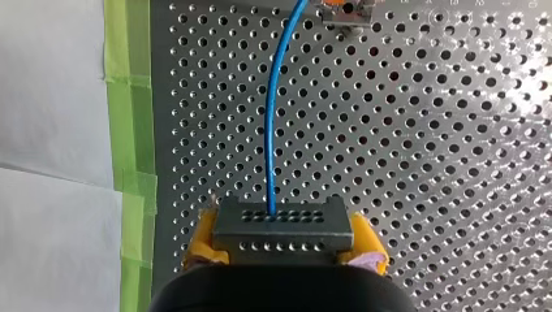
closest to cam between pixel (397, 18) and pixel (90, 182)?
pixel (397, 18)

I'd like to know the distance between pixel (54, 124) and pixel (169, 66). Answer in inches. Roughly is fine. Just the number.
6

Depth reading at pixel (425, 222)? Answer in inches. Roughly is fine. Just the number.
15

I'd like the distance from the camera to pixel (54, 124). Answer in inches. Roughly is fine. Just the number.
17

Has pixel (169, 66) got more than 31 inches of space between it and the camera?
no

